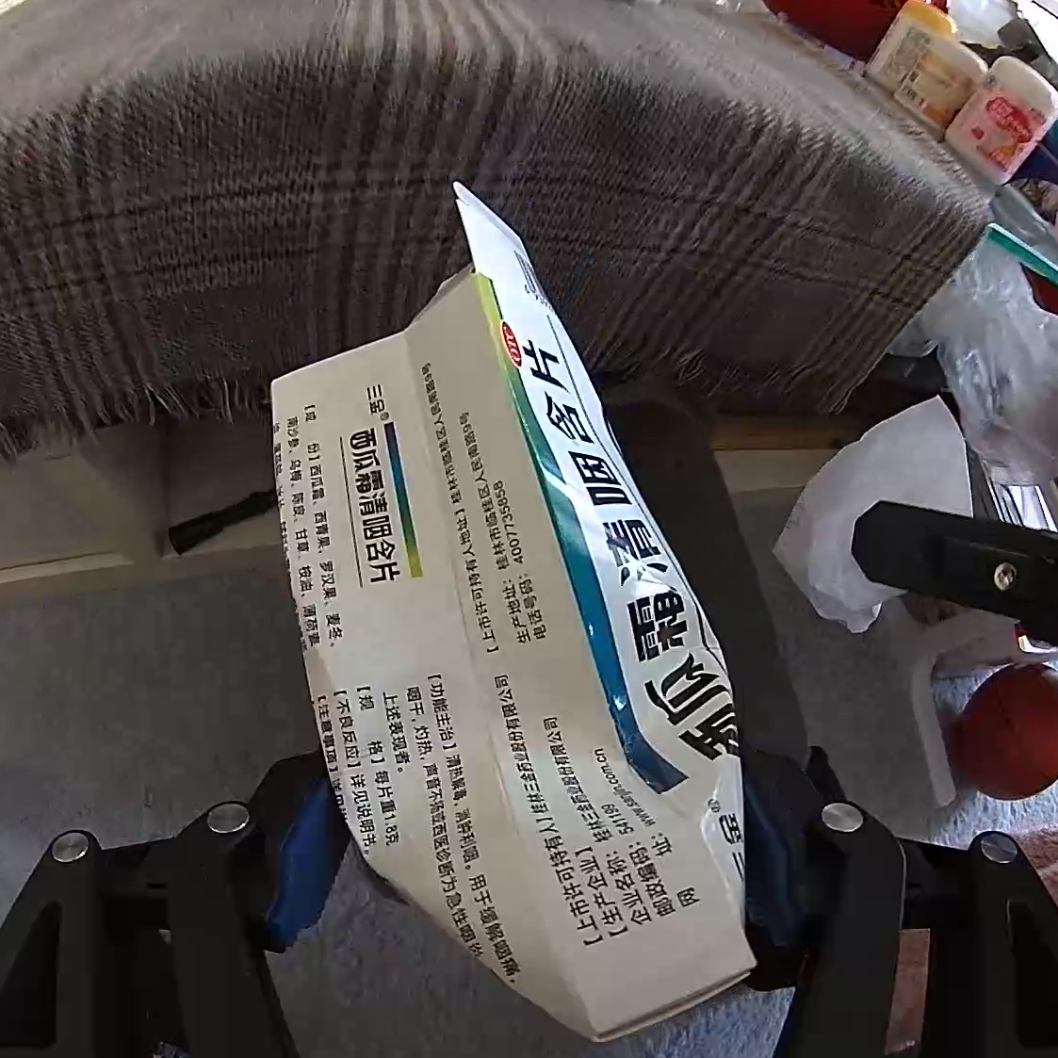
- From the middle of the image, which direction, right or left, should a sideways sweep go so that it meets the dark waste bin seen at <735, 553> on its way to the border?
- right
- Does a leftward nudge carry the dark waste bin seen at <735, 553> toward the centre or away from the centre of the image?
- toward the centre
